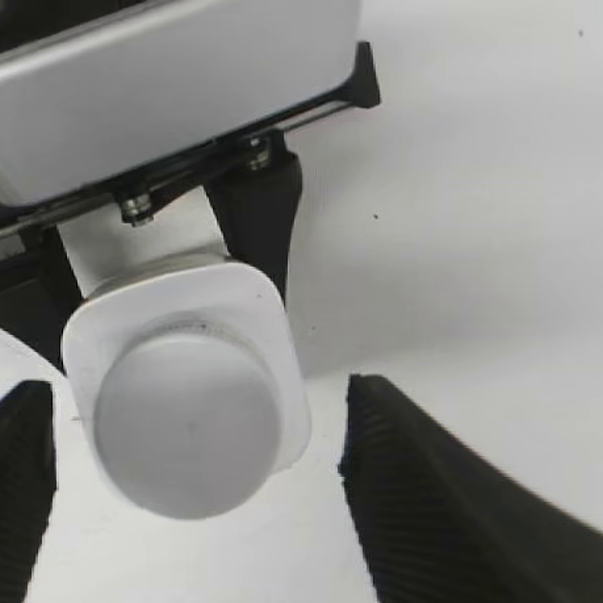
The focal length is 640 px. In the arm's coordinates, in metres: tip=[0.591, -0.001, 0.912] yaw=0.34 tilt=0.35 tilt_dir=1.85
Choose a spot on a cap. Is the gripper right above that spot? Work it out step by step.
Cap: pixel (187, 434)
Spot straight below the gripper: (201, 411)
Offset right in the picture ≈ -0.003 m
Offset up in the picture ≈ -0.005 m
Picture right, in the arm's axes = (cos(yaw), sin(yaw)) = (cos(0.34), sin(0.34)) = (0.943, 0.333)
Picture up, in the arm's axes = (-sin(yaw), cos(yaw)) = (-0.333, 0.943)
Move = offset right * picture right + offset up * picture up = -0.003 * (0.943, 0.333) + (-0.005) * (-0.333, 0.943) = (-0.001, -0.006) m
Target = tip + move = (0.591, -0.001) + (-0.001, -0.006) = (0.590, -0.007) m
Distance to move = sqrt((-0.001)^2 + (-0.006)^2) = 0.006 m
Lined up (within 0.02 m)? 0.006 < 0.02, so yes
